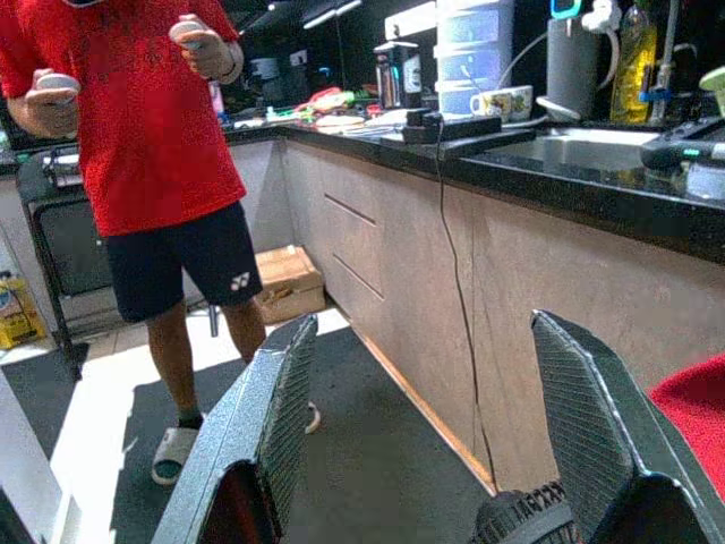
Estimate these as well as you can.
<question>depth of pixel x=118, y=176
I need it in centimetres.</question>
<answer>96.2</answer>
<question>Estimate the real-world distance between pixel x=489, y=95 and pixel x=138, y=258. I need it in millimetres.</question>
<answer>995</answer>
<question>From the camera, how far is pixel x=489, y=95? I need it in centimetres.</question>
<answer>126.0</answer>
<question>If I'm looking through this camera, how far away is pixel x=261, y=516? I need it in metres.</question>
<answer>0.073</answer>
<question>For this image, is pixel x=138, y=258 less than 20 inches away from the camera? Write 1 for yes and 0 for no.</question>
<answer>0</answer>
